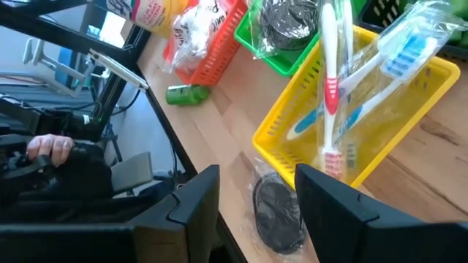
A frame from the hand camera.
With respect to the black basket at (379, 14), the small green bottle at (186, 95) is positioned to the left in the frame.
Compared with the yellow basket at (285, 153), the black basket at (379, 14) sits to the right in the photo.
The side of the image the black basket at (379, 14) must move toward to reach the green basket at (285, 62) is the left.
The answer for where the black basket at (379, 14) is vertically in the image relative to the green basket at (285, 62) is up.
For the black basket at (379, 14) versus the yellow basket at (285, 153) in the camera frame, the vertical direction is up.
Looking at the image, the small green bottle is positioned relative to the black basket at (379, 14) in this vertical direction: down.
